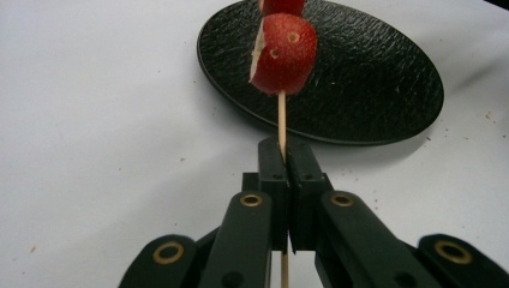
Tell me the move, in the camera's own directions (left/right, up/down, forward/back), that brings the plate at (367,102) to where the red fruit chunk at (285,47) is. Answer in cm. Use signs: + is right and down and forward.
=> [-7.9, -0.3, -11.0]
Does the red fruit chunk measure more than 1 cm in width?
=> Yes
